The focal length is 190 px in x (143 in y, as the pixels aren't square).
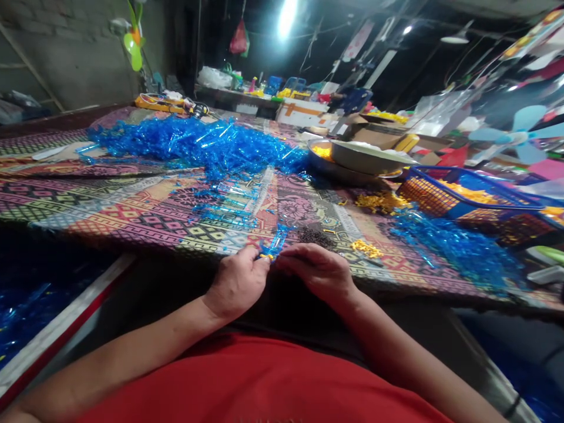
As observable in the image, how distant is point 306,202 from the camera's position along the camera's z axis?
1.867ft

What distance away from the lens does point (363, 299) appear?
0.881 feet

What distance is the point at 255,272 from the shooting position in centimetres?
23.1

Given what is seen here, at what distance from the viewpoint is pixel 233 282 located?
8.14 inches

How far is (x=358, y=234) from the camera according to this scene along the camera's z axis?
0.522 m

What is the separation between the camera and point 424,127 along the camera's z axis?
137.9cm

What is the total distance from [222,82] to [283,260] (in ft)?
10.379

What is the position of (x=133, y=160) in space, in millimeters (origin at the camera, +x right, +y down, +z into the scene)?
(-434, -203, 459)

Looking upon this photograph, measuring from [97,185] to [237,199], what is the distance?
0.336 metres

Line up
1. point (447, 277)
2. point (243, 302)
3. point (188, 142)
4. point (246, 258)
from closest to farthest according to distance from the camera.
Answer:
point (243, 302) → point (246, 258) → point (447, 277) → point (188, 142)

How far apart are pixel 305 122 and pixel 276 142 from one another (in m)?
1.837

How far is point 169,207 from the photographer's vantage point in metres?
0.365

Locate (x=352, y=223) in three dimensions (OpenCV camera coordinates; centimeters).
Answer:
(17.4, 4.4, 55.1)

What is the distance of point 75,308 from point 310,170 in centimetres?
78.9

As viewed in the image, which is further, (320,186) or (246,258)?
(320,186)

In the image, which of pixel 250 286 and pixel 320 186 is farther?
pixel 320 186

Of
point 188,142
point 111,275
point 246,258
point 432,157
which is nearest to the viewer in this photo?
point 246,258

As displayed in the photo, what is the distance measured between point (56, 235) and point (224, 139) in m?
0.562

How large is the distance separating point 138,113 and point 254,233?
3.298 feet

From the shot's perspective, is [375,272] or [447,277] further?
[447,277]

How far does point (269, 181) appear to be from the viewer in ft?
1.990

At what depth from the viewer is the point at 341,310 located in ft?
0.830

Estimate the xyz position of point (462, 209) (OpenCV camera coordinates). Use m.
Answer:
(0.459, -0.008, 0.629)
